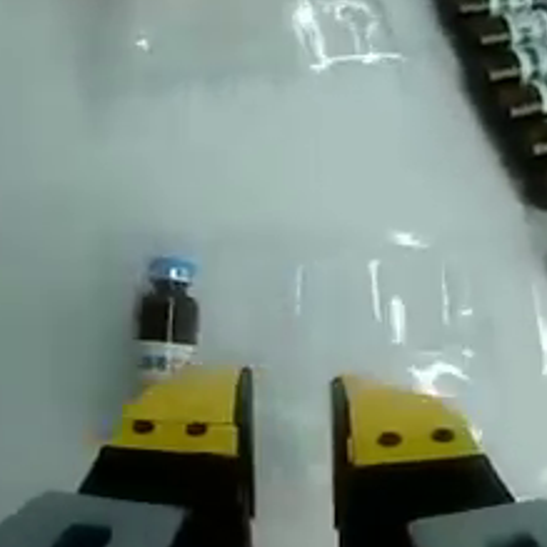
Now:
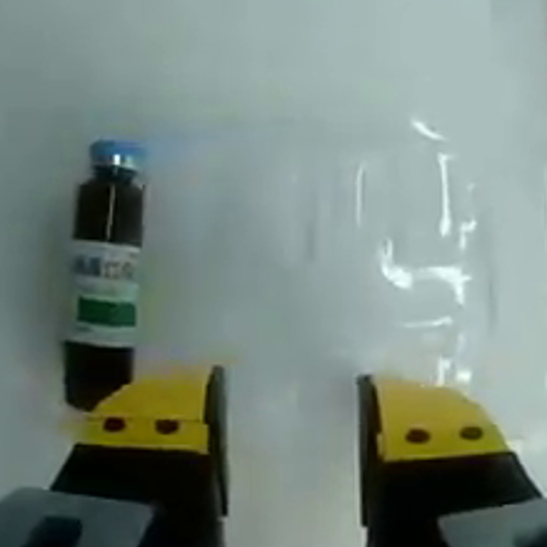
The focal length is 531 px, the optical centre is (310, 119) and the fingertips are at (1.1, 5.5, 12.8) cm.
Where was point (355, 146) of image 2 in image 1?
[317, 238]
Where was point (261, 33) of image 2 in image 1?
[211, 165]
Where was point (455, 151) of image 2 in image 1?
[399, 217]
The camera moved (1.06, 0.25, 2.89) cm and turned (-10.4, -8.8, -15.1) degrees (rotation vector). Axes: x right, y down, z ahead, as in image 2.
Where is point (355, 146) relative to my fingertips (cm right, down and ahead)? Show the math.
In image 1: (317, 238)
Lens distortion: small
Without the rotation = (317, 238) rotated by (10.4, 8.8, 15.1) degrees = (379, 150)
Parallax in x = 379 − 355 = 24 px
Pixels from centre = 379 − 310 = 69 px
Depth = (focal length × move right − pixels from centre × move ahead) ÷ parallax = (531 × 1.06 − 69 × 2.89) ÷ 24 = (562.86 − 199.41) ÷ 24 = 363.45 ÷ 24 = 15.1 cm
Right of the camera = (x − centre x) × depth ÷ focal length = (355 − 310) × 15.1 ÷ 531 = 1.3 cm
Down from the camera = (y − centre y) × depth ÷ focal length = (146 − 119) × 15.1 ÷ 531 = 0.8 cm
From the fingertips = (right, down, depth) − fingertips = (1.3, 0.8, 15.1) − (1.1, 5.5, 12.8) = (0.2, -4.7, 2.3) cm
Would the fingertips close on that exact spot? no
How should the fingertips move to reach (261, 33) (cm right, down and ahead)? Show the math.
In image 1: (211, 165)
Lens distortion: small
Without the rotation = (211, 165) rotated by (10.4, 8.8, 15.1) degrees = (297, 53)
Parallax in x = 297 − 261 = 36 px
Pixels from centre = 297 − 310 = -13 px
Depth = (focal length × move right − pixels from centre × move ahead) ÷ parallax = (531 × 1.06 − (-13) × 2.89) ÷ 36 = (562.86 − (-37.57)) ÷ 36 = 600.43 ÷ 36 = 16.7 cm
Right of the camera = (x − centre x) × depth ÷ focal length = (261 − 310) × 16.7 ÷ 531 = -1.5 cm
Down from the camera = (y − centre y) × depth ÷ focal length = (33 − 119) × 16.7 ÷ 531 = -2.7 cm
From the fingertips = (right, down, depth) − fingertips = (-1.5, -2.7, 16.7) − (1.1, 5.5, 12.8) = (-2.6, -8.2, 3.9) cm
Would the fingertips close on that exact spot? no
